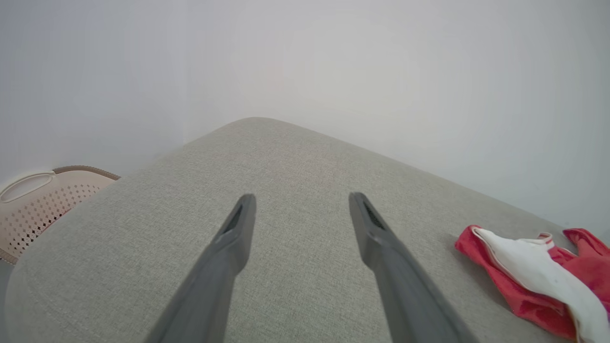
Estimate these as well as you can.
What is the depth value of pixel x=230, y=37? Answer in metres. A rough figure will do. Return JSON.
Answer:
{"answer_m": 0.63}
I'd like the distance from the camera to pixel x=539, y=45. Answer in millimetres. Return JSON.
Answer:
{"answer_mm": 477}
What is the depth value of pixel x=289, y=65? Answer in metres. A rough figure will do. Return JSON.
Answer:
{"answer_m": 0.62}
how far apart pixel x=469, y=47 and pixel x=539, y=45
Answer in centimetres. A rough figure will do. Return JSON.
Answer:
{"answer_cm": 14}
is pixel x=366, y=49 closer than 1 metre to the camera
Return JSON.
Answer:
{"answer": true}
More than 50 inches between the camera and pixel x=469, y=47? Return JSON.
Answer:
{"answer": false}
